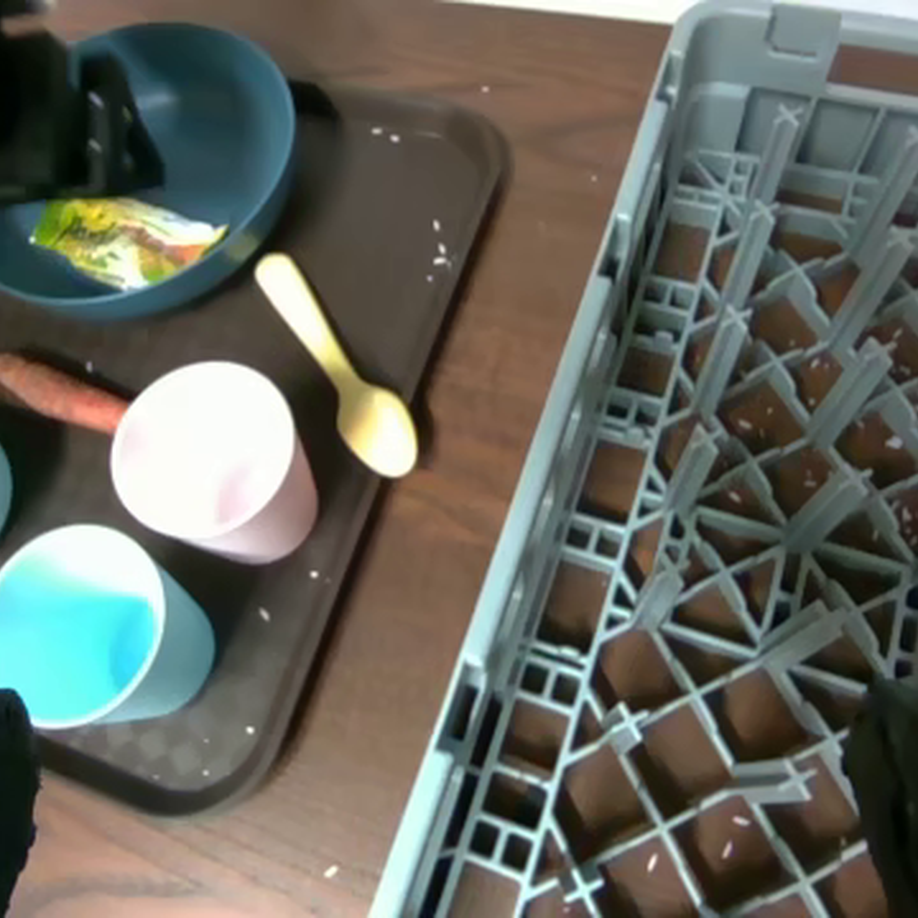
Which way is the brown serving tray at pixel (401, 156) from the gripper, left or right? Answer: left
How far forward is the brown serving tray, measured from the fingertips along where the gripper points, in inches? Answer: 17.7
distance from fingertips to the spoon, in inches? Answer: 12.3
How much higher or lower than the tool line is the brown serving tray, as seen by the wrist camera, in inches? Answer: up 1.1
